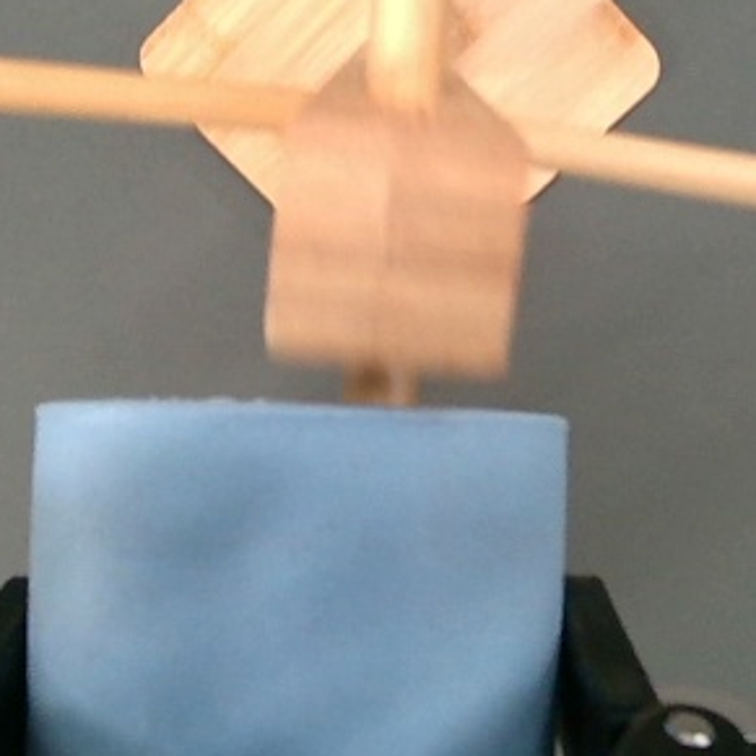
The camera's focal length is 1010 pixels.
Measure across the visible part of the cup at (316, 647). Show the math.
Real size ≈ 6.5 cm
Edges: (30, 643), (557, 651)
Size in pixels = √((557 − 30)² + (651 − 643)²) = 527 px
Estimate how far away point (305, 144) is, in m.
0.10
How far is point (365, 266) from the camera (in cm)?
10.2
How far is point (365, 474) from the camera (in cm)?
11.5
